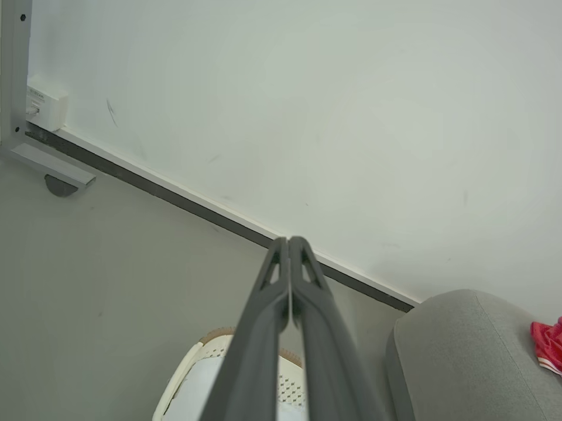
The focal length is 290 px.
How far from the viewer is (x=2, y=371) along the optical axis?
382 millimetres

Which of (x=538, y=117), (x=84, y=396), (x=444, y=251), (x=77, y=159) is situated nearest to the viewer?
(x=84, y=396)

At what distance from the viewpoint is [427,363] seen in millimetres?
582

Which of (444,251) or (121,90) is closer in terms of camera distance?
(121,90)

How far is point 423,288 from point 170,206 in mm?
845

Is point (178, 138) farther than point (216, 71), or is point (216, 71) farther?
point (178, 138)

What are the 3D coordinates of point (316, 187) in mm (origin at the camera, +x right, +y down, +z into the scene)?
(94, -59, 760)

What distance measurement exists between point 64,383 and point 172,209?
18.83 inches

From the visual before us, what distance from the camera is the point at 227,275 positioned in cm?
72.5

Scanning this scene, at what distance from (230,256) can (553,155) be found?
2.786ft

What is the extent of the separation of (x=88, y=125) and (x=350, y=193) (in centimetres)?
68.8

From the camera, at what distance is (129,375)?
18.05 inches

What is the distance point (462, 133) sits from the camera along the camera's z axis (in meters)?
0.659

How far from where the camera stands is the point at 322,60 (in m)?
0.603

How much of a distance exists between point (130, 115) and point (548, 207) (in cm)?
110.6

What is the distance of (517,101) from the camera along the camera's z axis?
0.612 m

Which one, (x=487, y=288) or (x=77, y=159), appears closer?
(x=77, y=159)

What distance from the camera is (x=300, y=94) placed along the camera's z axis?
0.641 m

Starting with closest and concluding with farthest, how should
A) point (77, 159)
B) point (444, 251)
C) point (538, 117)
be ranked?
point (538, 117)
point (77, 159)
point (444, 251)

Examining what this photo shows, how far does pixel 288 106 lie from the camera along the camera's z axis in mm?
654

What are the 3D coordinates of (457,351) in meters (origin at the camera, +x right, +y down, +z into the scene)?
(0.350, 0.279, 0.540)

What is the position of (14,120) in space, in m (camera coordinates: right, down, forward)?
(-0.533, -0.181, 0.557)

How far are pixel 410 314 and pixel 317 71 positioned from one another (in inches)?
24.43
